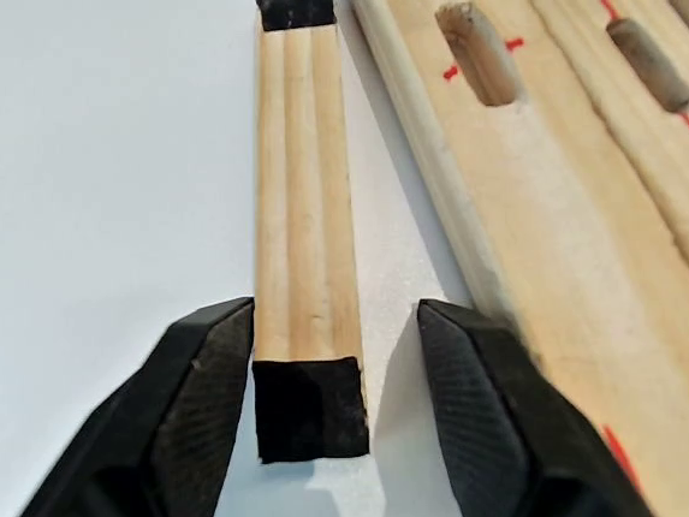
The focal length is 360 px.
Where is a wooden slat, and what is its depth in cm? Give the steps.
Location: (559, 235)
Edge pixels: (474, 296), (649, 195)
Size in pixels = sqrt((649 - 474)**2 + (296 - 195)**2) = 202 px
Actual size ~ 5.0 cm
Depth = focal length * actual size / size in pixels = 360 * 5.0 / 202 = 8.9 cm
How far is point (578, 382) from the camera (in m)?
0.077
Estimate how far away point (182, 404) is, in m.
0.062
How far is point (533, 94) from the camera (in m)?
0.100
